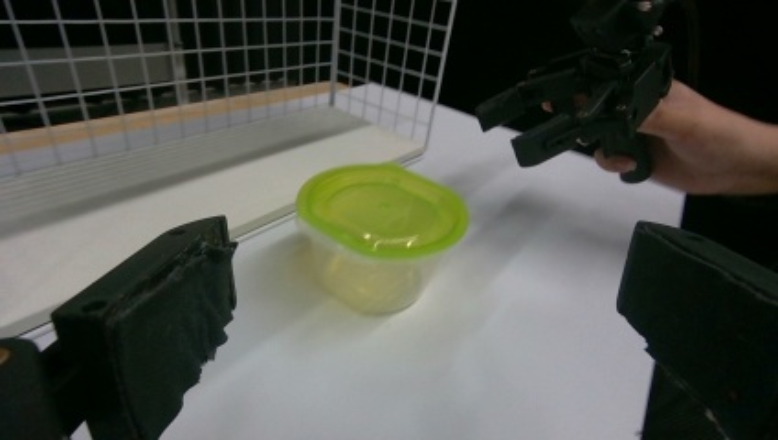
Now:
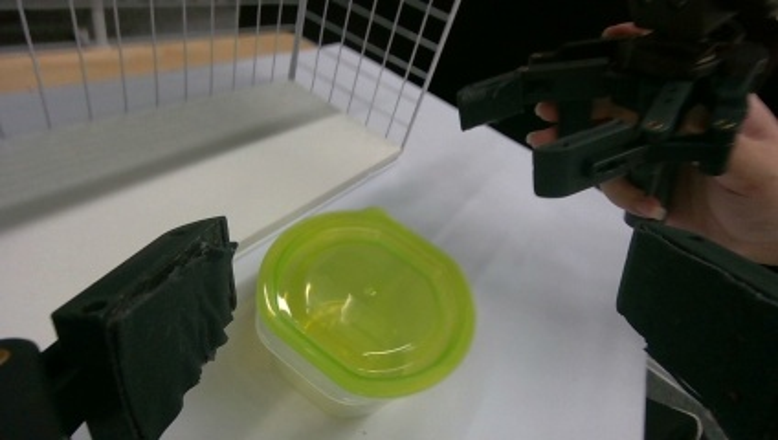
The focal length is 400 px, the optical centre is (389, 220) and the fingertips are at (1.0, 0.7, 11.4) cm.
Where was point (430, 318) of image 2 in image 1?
[431, 223]
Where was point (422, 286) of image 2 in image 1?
[426, 208]
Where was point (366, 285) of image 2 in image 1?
[382, 210]
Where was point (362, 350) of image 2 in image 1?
[376, 239]
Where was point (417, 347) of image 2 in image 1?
[419, 235]
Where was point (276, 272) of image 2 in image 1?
[308, 201]
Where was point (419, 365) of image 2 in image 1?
[421, 243]
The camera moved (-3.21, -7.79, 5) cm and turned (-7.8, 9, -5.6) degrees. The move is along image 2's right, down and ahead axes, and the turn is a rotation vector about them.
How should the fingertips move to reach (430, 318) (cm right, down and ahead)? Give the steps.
In image 1: (431, 223)
Lens distortion: small
Corrected for the turn = (431, 223) rotated by (7.8, -9, 5.6) degrees = (370, 169)
Parallax in y = 169 - 318 = -149 px
Pixels from centre = 169 - 220 = -51 px
Depth = (focal length * move down - pixels from centre * move ahead) / parallax = (400 * (-7.79) - (-51) * 5) / (-149) = (-3116 - (-255)) / (-149) = -2861 / (-149) = 19.2 cm
Right of the camera = (x - centre x) * depth / focal length = (430 - 389) * 19.2 / 400 = 2.0 cm
Down from the camera = (y - centre y) * depth / focal length = (318 - 220) * 19.2 / 400 = 4.7 cm
From the fingertips = (right, down, depth) - fingertips = (2.0, 4.7, 19.2) - (1.0, 0.7, 11.4) = (1.0, 4.0, 7.8) cm
Between the fingers? no
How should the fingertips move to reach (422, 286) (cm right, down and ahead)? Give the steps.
In image 1: (426, 208)
Lens distortion: small
Corrected for the turn = (426, 208) rotated by (7.8, -9, 5.6) degrees = (367, 154)
Parallax in y = 154 - 286 = -132 px
Pixels from centre = 154 - 220 = -66 px
Depth = (focal length * move down - pixels from centre * move ahead) / parallax = (400 * (-7.79) - (-66) * 5) / (-132) = (-3116 - (-330)) / (-132) = -2786 / (-132) = 21.1 cm
Right of the camera = (x - centre x) * depth / focal length = (422 - 389) * 21.1 / 400 = 1.7 cm
Down from the camera = (y - centre y) * depth / focal length = (286 - 220) * 21.1 / 400 = 3.5 cm
From the fingertips = (right, down, depth) - fingertips = (1.7, 3.5, 21.1) - (1.0, 0.7, 11.4) = (0.7, 2.8, 9.7) cm
Between the fingers? no
